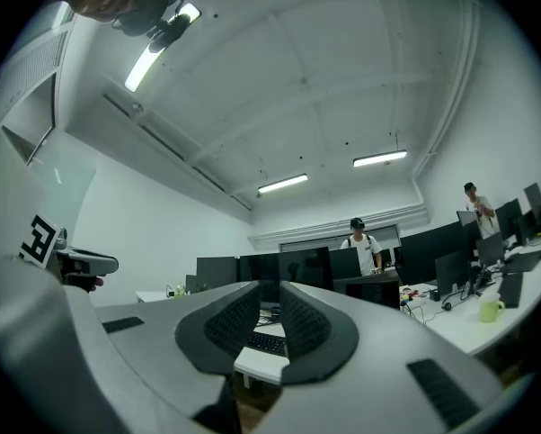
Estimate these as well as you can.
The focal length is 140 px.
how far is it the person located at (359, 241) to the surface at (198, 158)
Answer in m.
The person located at (359, 241) and the surface at (198, 158) sit about 3.50 m from each other.
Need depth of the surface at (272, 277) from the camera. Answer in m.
Measured from the camera, the surface at (272, 277) is 0.82 m away.
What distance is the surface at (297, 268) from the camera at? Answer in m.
Seen from the camera, the surface at (297, 268) lies at a depth of 0.76 m.
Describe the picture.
A fisheye view past a gripper's dark jaws shows a white-walled office with monitors on desks and people standing among them.
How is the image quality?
Wide fisheye view, slightly soft, with dark corners.
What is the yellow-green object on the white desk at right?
It is a mug.
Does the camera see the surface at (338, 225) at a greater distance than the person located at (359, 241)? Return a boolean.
True
